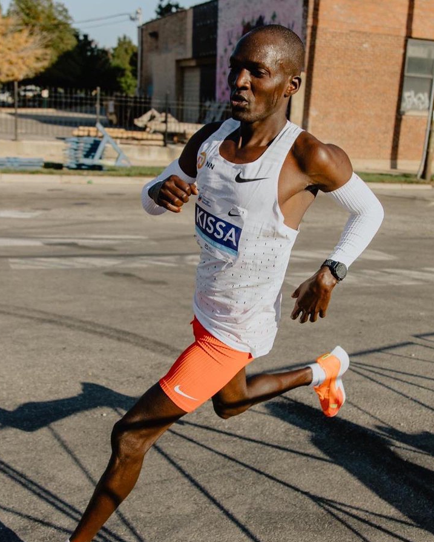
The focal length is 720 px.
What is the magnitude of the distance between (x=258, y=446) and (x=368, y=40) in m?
23.4

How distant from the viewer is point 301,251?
1062cm

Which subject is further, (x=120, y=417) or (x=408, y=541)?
(x=120, y=417)

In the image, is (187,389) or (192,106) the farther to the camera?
(192,106)

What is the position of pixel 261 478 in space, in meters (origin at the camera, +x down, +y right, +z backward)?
(1.07, 0.23, -3.66)

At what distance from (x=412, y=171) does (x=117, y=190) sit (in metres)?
13.0

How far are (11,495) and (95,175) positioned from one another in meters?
16.9

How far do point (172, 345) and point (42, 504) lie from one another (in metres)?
2.59

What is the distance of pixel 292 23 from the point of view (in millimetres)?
25459

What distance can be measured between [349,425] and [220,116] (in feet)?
93.9

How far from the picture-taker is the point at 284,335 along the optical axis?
6.35 metres

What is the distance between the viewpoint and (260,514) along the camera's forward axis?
10.9ft

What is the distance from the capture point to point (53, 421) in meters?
4.31

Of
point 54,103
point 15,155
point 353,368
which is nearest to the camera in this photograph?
point 353,368

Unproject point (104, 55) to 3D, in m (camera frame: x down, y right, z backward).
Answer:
(-19.81, -10.36, -66.99)

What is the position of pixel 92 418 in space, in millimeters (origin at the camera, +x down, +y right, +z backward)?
(904, -757, -4365)

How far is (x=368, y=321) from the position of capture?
6846 mm

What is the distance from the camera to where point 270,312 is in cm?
302

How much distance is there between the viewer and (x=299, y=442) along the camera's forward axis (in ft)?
13.6

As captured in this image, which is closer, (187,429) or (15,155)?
(187,429)

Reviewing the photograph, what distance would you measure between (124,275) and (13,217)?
16.5 feet

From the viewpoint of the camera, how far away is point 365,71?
83.1 feet

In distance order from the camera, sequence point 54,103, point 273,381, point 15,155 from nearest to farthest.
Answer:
point 273,381 → point 15,155 → point 54,103
